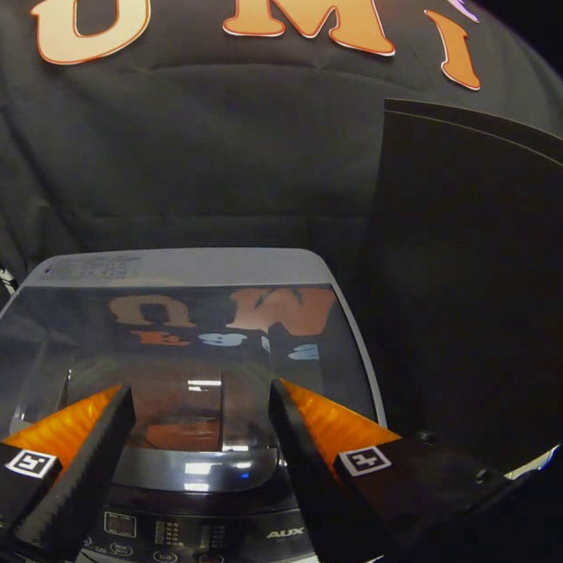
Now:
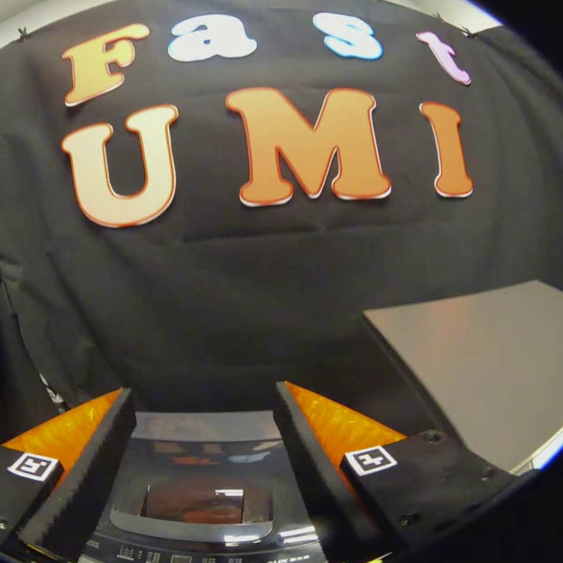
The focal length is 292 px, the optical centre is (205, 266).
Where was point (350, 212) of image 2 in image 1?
[350, 60]
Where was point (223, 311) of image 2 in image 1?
[196, 146]
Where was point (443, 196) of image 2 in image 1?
[451, 79]
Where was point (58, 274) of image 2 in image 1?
[12, 129]
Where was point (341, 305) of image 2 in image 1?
[339, 153]
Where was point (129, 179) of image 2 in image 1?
[98, 22]
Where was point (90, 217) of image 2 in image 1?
[50, 60]
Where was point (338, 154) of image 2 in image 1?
[336, 12]
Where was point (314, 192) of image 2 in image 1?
[309, 34]
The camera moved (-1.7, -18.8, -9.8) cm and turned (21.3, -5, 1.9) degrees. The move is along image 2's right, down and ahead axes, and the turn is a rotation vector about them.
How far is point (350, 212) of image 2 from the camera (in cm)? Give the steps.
In image 1: (350, 60)
Lens distortion: too large to triangulate
Depth ≈ 60.2 cm
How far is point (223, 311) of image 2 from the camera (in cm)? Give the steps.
In image 1: (196, 146)
Lens distortion: too large to triangulate
Depth ≈ 70.0 cm
